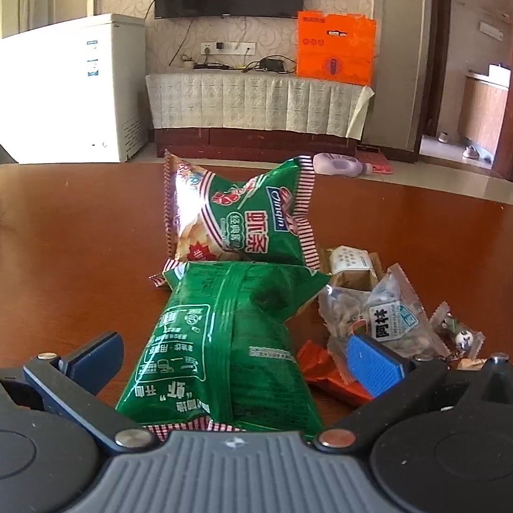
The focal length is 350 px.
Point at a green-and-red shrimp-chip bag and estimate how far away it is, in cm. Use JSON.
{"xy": [217, 218], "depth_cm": 25.4}
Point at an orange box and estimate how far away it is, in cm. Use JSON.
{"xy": [335, 45], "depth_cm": 149.1}
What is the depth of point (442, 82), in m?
2.81
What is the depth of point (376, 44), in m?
1.75
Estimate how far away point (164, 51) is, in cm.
197.2
